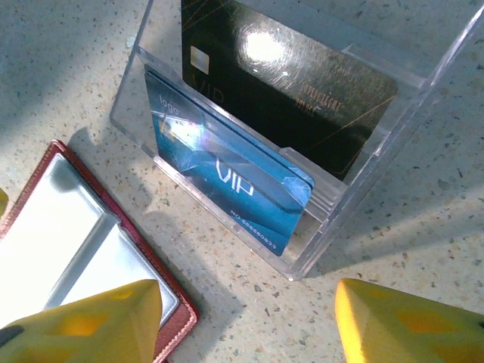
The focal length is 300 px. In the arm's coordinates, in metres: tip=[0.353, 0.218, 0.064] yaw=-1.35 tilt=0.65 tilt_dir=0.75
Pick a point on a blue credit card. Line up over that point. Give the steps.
Blue credit card: at (227, 189)
Going straight down, the gripper lands at: (286, 265)
Offset right in the image ≈ -0.020 m
Offset up in the image ≈ 0.035 m
Image right, in the arm's axes = (cos(yaw), sin(yaw)) = (cos(-1.35), sin(-1.35)) = (0.219, -0.976)
Image up, in the arm's axes = (-sin(yaw), cos(yaw)) = (0.976, 0.219)
Move = offset right · image right + offset up · image up = -0.020 · (0.219, -0.976) + 0.035 · (0.976, 0.219) = (0.030, 0.027) m
Target = tip + move = (0.353, 0.218) + (0.030, 0.027) = (0.383, 0.245) m
Distance to move = √(0.030² + 0.027²) = 0.040 m
Lined up to begin with (within 0.02 m)? 0.040 ≥ 0.02, so no
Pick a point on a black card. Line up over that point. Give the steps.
Black card: at (295, 83)
Going straight down, the gripper lands at: (286, 265)
Offset right in the image ≈ 0.016 m
Offset up in the image ≈ 0.068 m
Image right, in the arm's axes = (cos(yaw), sin(yaw)) = (cos(-1.35), sin(-1.35)) = (0.219, -0.976)
Image up, in the arm's axes = (-sin(yaw), cos(yaw)) = (0.976, 0.219)
Move = offset right · image right + offset up · image up = 0.016 · (0.219, -0.976) + 0.068 · (0.976, 0.219) = (0.070, -0.001) m
Target = tip + move = (0.353, 0.218) + (0.070, -0.001) = (0.423, 0.217) m
Distance to move = √(0.070² + (-0.001)²) = 0.070 m
Lined up to begin with (within 0.02 m)? 0.070 ≥ 0.02, so no
